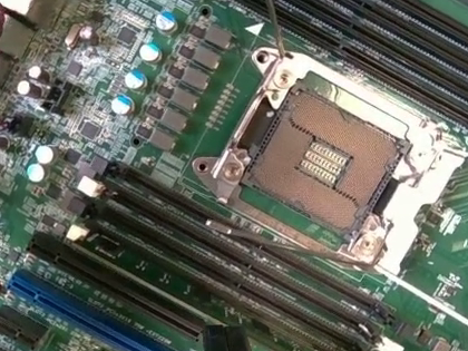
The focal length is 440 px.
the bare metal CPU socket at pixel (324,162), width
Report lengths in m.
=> about 0.059 m
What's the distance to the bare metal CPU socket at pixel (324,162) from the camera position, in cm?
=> about 20.0 cm
